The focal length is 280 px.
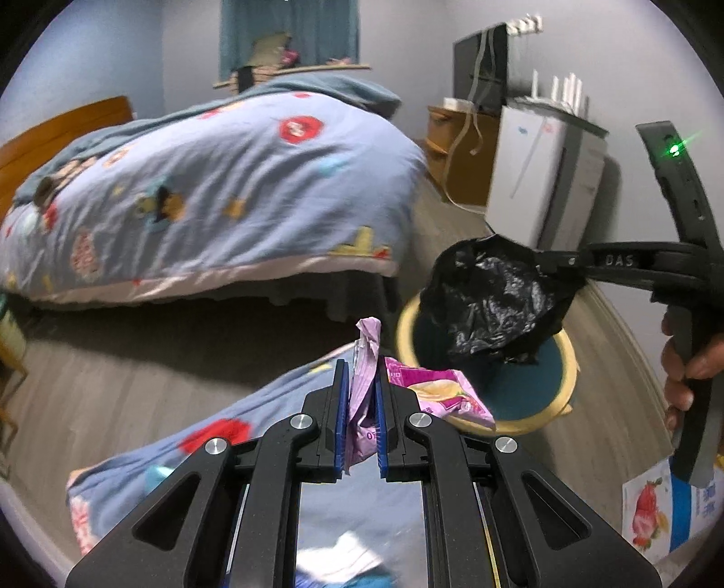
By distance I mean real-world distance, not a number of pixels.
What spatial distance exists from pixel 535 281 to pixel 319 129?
0.39m

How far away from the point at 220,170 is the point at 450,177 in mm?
1155

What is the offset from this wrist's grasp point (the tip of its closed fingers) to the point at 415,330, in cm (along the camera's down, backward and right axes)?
(0.7, -23.8, 7.2)

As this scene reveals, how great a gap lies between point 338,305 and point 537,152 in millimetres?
756

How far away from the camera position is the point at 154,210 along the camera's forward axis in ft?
1.40

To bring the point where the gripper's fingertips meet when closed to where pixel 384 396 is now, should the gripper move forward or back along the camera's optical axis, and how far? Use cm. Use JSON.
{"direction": "back", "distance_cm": 4.2}

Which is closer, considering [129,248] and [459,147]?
[129,248]

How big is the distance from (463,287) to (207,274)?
419 mm

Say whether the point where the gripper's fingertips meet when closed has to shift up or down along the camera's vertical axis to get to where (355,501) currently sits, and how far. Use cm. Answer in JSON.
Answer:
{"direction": "down", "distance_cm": 16.3}

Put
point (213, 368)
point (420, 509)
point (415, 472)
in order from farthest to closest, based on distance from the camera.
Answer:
point (213, 368) > point (420, 509) > point (415, 472)

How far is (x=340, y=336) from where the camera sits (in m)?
0.69

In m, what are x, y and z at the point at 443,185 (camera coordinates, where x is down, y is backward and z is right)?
(-0.581, -1.298, 0.415)

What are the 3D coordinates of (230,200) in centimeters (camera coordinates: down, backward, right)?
(-16.7, -41.4, -22.3)

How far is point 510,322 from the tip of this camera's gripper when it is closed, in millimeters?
153

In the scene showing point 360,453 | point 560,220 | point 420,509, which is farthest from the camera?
point 560,220

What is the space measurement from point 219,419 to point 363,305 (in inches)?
13.95

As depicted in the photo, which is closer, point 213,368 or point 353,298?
point 353,298

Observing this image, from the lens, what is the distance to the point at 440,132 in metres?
1.24

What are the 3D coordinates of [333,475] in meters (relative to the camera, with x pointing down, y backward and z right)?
(0.046, -0.062, -0.007)

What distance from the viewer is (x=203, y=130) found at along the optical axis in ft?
1.34

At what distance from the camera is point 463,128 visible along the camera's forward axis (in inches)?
42.56

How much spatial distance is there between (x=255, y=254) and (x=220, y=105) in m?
0.47

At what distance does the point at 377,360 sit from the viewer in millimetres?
116

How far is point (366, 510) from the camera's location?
0.21m

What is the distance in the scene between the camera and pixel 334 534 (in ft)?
0.63

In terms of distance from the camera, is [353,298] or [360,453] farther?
[353,298]

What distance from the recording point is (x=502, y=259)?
0.23 meters
